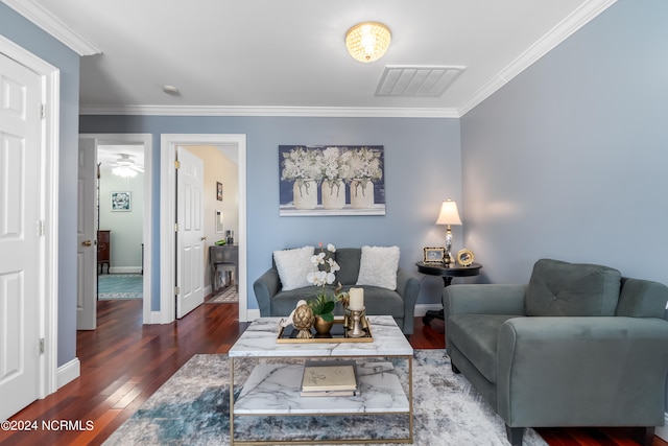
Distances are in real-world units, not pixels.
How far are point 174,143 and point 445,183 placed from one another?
3.16 metres

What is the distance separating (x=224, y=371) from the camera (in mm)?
2357

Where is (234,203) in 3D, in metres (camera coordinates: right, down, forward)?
(-2.03, -0.40, 6.53)

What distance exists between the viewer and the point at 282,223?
3711 millimetres

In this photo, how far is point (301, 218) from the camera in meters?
3.72

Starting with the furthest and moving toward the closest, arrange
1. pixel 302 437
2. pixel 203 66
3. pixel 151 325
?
1. pixel 151 325
2. pixel 203 66
3. pixel 302 437

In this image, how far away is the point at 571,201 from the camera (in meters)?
2.17

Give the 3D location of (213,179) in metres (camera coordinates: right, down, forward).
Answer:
(-2.01, -0.73, 5.35)

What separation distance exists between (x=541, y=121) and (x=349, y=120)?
1963mm

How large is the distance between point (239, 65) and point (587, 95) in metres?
2.54

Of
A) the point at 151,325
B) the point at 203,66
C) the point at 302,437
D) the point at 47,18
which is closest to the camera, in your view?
the point at 302,437

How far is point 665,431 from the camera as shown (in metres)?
1.58

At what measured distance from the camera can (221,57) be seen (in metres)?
2.58

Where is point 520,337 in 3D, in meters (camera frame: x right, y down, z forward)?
(0.85, 0.52, 1.46)

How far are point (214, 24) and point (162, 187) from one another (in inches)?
80.3

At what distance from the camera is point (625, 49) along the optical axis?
5.85 feet

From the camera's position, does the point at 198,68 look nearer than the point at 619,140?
No

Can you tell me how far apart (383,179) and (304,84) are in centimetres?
137

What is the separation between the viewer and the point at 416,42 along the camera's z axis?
7.72 ft

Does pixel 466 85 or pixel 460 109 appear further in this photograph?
pixel 460 109

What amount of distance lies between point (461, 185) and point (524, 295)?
1.79 meters

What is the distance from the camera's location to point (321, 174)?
370cm

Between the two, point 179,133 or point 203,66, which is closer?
point 203,66
